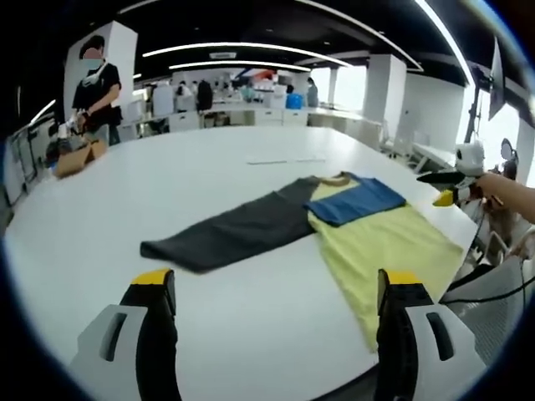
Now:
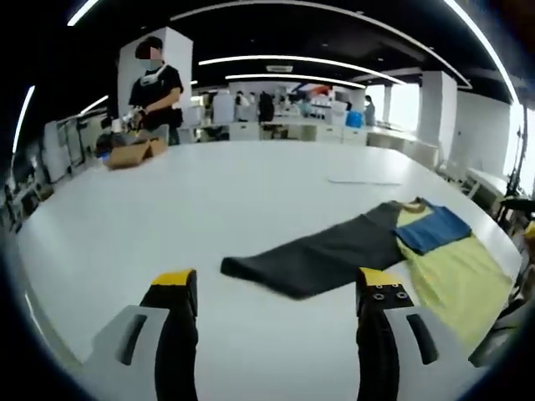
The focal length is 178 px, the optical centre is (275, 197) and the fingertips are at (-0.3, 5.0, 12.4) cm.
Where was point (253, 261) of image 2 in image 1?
[165, 243]
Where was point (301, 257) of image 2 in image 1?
[208, 236]
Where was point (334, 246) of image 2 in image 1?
[240, 223]
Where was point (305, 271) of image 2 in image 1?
[211, 248]
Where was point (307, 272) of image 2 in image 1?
[212, 250]
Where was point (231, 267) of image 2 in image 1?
[147, 250]
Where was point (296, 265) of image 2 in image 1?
[202, 243]
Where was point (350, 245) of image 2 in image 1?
[257, 221]
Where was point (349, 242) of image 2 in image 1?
[256, 219]
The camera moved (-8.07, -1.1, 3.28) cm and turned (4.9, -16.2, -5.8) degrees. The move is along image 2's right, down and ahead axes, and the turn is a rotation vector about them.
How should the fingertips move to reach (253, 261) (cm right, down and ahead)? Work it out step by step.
In image 1: (165, 243)
Lens distortion: too large to triangulate
Depth by eye ≈ 25.1 cm
Right of the camera ≈ -3.2 cm
Down from the camera ≈ 9.4 cm
From the fingertips = (right, down, depth) - fingertips = (-3.2, 9.4, 25.1) - (-0.3, 5.0, 12.4) = (-2.9, 4.4, 12.7) cm
Is that point where the fingertips would close? no
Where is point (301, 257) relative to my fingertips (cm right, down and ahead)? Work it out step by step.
In image 1: (208, 236)
Lens distortion: too large to triangulate
Depth by eye ≈ 25.8 cm
Right of the camera ≈ 4.0 cm
Down from the camera ≈ 9.1 cm
From the fingertips = (right, down, depth) - fingertips = (4.0, 9.1, 25.8) - (-0.3, 5.0, 12.4) = (4.3, 4.1, 13.4) cm
Is that point where the fingertips would close? no
